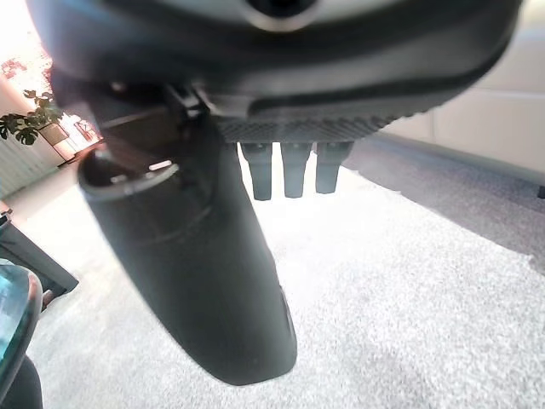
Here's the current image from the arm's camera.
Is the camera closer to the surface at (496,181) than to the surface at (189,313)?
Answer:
no
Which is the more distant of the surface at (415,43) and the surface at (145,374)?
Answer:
the surface at (145,374)
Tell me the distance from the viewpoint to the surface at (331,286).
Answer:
about 54.9 centimeters
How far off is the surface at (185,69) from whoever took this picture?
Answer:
about 4.8 centimeters
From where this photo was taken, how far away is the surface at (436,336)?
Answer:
about 40.4 centimeters
